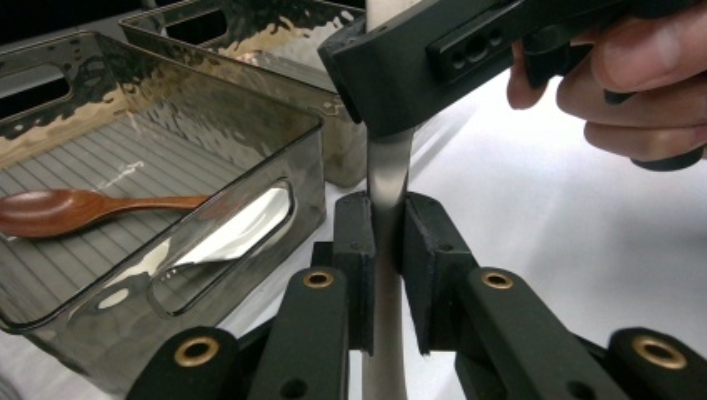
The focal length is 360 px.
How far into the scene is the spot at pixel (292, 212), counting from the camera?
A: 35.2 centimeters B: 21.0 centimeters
B
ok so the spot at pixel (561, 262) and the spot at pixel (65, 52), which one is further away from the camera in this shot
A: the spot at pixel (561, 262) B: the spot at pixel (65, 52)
B
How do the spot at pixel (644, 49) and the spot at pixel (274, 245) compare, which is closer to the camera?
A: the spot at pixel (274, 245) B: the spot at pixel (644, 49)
B
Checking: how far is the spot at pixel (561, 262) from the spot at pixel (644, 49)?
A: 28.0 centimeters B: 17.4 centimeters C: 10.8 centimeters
B
